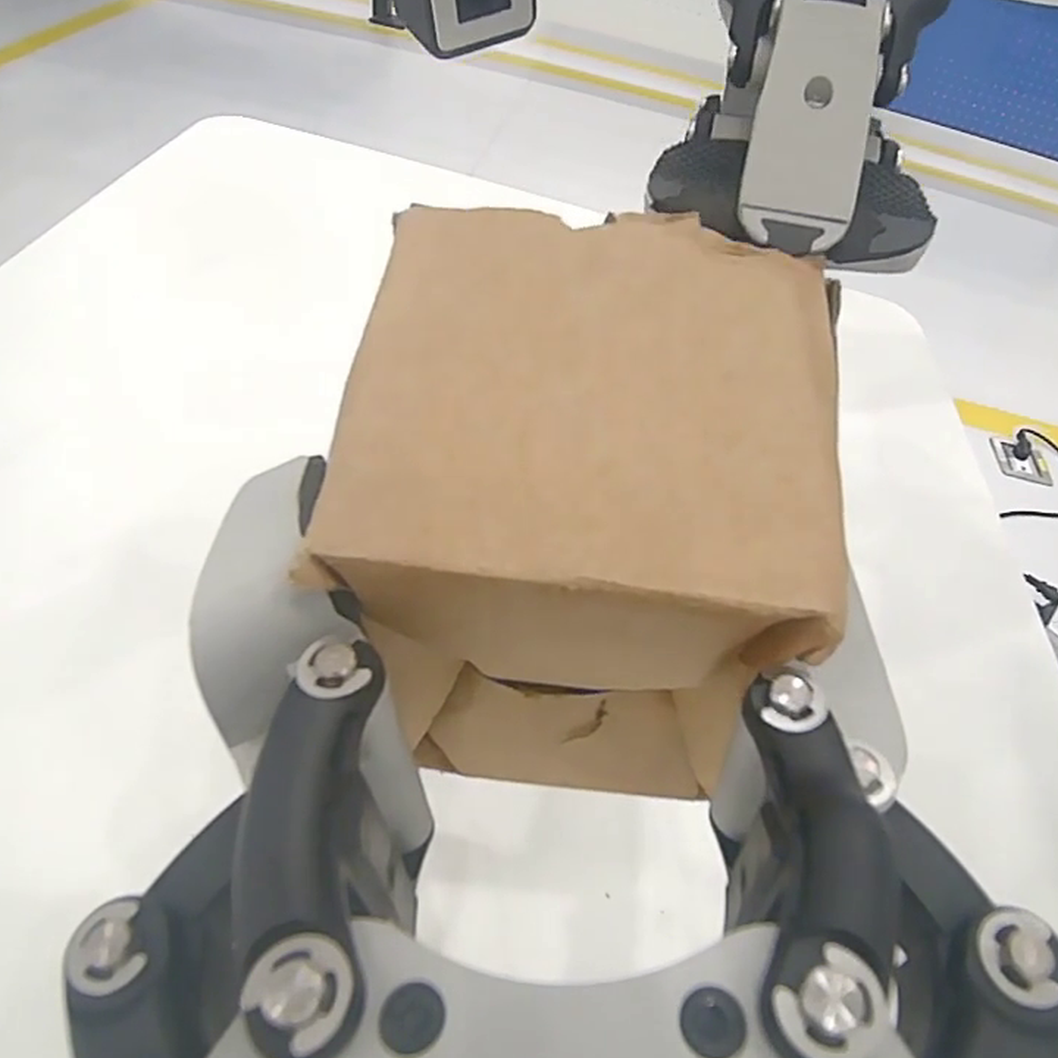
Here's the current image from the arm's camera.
Query: Can I get the width of the cardboard at x=578, y=510? I need it in centimetres. Tell me briefly.
Result: The estimated width of the cardboard at x=578, y=510 is 7.0 cm.
Query: how big is the cardboard at x=578, y=510 lengthwise
I need it in centimetres. Tell me briefly.
Result: The maximum extent of the cardboard at x=578, y=510 is roughly 10.1 cm.
Query: How far off is the cardboard at x=578, y=510 from whoever took this picture? I need it in centimetres. Tell me briefly.
Result: The camera sees the cardboard at x=578, y=510 at a depth of 9.5 cm.
